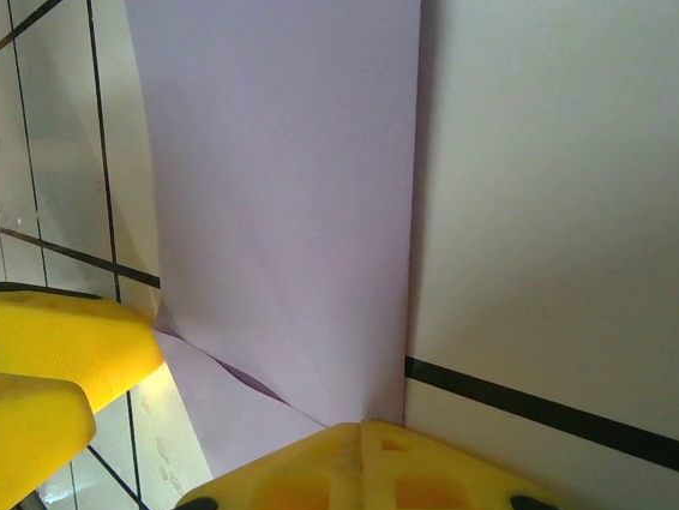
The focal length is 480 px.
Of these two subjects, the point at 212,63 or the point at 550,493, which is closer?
the point at 550,493

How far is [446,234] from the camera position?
7.6cm

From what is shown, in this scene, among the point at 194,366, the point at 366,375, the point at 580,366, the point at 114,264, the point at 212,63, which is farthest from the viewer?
the point at 114,264

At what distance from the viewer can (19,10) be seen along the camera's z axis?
0.717ft

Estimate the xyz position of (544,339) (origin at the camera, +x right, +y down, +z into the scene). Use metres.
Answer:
(0.029, 0.012, 0.066)

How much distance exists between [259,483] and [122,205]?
127mm

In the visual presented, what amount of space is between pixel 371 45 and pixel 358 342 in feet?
0.18

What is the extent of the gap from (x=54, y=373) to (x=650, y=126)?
0.17 m

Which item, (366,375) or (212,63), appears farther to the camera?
(212,63)

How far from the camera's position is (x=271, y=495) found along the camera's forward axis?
2.73 inches

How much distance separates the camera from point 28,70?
8.75 inches

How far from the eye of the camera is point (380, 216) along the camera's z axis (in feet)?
0.28

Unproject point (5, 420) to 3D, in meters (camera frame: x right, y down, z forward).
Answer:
(-0.068, 0.034, 0.095)

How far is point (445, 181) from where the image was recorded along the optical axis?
0.245 feet

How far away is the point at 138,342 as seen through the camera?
0.15m

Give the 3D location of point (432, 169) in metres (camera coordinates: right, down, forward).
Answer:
(0.015, -0.014, 0.076)

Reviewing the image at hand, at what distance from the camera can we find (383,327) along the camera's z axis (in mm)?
87

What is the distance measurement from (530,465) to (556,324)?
0.02 meters

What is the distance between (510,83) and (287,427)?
0.09m

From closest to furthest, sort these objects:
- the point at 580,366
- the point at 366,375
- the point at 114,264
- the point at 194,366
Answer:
the point at 580,366 < the point at 366,375 < the point at 194,366 < the point at 114,264

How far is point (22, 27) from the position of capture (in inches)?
8.63

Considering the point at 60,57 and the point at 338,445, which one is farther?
the point at 60,57

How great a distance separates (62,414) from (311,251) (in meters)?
0.07
